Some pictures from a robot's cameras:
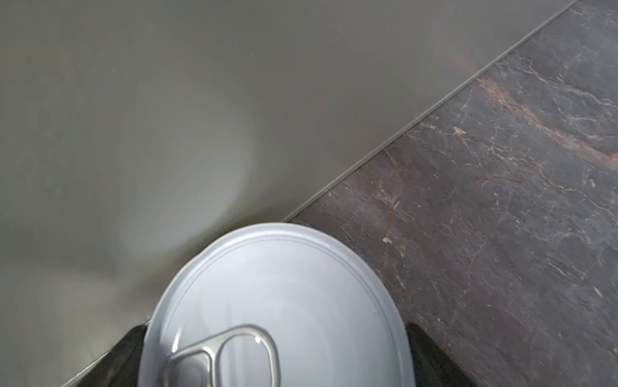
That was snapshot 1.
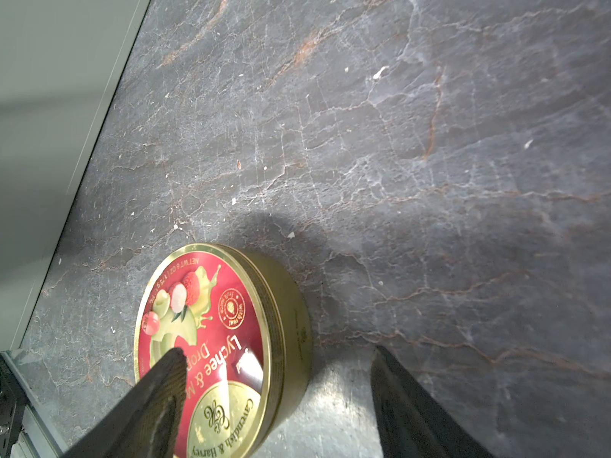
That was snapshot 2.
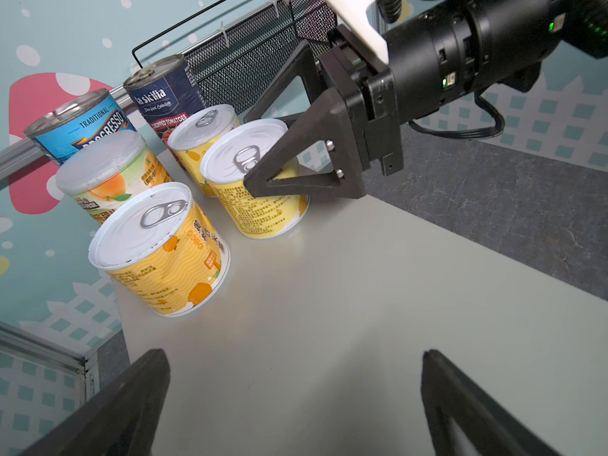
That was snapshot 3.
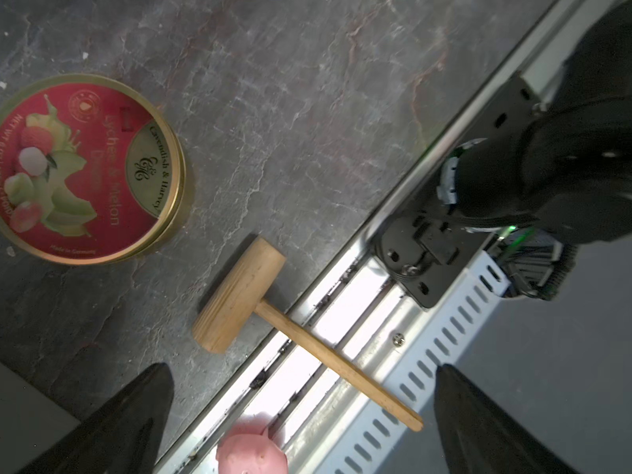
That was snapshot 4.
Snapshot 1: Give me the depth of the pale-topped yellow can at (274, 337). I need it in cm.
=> 9 centimeters.
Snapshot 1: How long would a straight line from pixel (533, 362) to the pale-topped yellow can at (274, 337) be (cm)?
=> 13 centimeters.
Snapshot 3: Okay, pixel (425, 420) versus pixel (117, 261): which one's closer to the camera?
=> Pixel (425, 420).
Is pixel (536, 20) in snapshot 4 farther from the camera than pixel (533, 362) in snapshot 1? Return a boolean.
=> True
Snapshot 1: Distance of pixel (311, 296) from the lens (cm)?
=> 10 centimeters.
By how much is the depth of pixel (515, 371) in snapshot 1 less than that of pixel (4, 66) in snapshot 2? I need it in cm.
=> 5 centimeters.
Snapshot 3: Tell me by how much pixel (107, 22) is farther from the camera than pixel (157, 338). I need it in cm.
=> 25 centimeters.
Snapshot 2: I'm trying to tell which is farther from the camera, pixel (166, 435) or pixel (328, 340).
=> Pixel (328, 340).
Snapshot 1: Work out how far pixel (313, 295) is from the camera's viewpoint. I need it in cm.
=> 10 centimeters.
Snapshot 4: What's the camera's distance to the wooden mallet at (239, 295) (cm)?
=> 17 centimeters.
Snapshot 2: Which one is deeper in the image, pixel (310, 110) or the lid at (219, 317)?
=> Pixel (310, 110).
